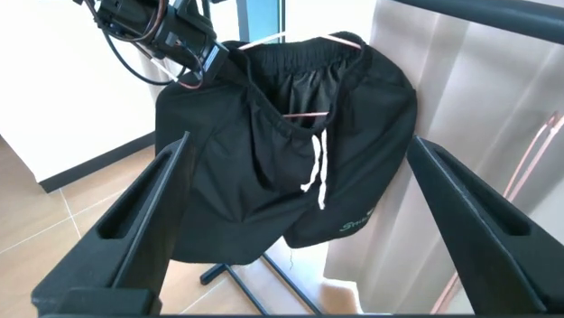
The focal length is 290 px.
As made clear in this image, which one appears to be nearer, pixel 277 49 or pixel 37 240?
pixel 277 49

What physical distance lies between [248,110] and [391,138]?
269 millimetres

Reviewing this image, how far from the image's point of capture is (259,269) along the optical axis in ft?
4.247

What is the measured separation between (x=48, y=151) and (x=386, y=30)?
1.750 m

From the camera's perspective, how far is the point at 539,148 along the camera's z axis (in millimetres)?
450

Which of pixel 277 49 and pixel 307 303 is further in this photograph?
pixel 307 303

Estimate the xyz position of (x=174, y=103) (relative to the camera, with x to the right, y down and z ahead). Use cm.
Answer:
(-17.1, -8.9, 46.3)

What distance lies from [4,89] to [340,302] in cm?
174.0

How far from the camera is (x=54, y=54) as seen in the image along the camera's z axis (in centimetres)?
133.0

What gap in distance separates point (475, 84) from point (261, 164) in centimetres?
39.5

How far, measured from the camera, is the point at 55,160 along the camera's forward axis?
5.140 feet

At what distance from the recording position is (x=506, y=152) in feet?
1.659

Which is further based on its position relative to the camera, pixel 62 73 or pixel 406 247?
pixel 62 73

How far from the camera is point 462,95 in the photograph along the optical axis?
50.9 centimetres

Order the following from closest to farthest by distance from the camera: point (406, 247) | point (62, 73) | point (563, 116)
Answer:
1. point (563, 116)
2. point (406, 247)
3. point (62, 73)

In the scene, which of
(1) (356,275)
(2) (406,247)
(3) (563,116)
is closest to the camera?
(3) (563,116)

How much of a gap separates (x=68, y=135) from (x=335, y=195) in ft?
5.208

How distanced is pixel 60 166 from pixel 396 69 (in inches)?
71.74

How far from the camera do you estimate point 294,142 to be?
19.94 inches

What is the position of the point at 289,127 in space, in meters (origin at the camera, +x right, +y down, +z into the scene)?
(0.012, -0.050, 0.472)

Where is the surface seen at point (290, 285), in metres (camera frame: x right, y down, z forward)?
(0.036, 0.542, 1.235)

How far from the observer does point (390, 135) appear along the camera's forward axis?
53.7 cm

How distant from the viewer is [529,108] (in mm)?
449
